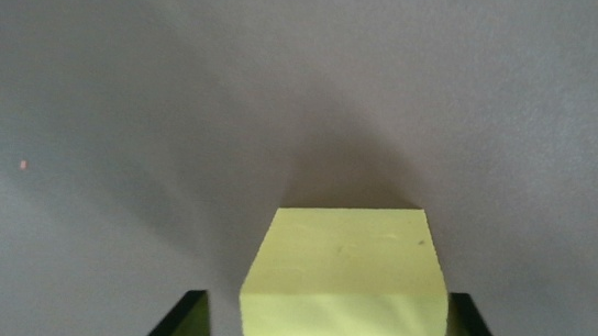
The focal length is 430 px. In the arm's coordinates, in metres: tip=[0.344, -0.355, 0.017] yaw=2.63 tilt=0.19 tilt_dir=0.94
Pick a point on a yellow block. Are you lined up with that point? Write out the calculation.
Yellow block: at (343, 298)
Going straight down, the gripper lands at: (328, 318)
Offset right in the image ≈ 0.009 m
Offset up in the image ≈ 0.031 m
Image right, in the arm's axes = (cos(yaw), sin(yaw)) = (cos(2.63), sin(2.63)) = (-0.872, 0.490)
Image up, in the arm's axes = (-sin(yaw), cos(yaw)) = (-0.490, -0.872)
Move = offset right * image right + offset up * image up = 0.009 * (-0.872, 0.490) + 0.031 * (-0.490, -0.872) = (-0.023, -0.023) m
New position = tip + move = (0.344, -0.355) + (-0.023, -0.023) = (0.321, -0.378) m
Distance to move = sqrt((-0.023)^2 + (-0.023)^2) = 0.033 m
Lined up (within 0.02 m)? 0.033 >= 0.02, so no
